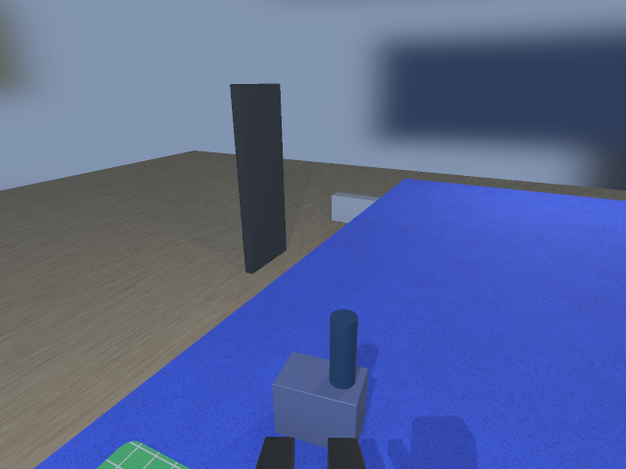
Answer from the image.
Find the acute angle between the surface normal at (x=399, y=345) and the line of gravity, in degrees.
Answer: 0
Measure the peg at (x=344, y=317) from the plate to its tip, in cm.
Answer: 6
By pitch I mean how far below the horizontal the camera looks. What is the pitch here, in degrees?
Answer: 22
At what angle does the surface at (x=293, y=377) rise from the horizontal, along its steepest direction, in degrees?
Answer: 0
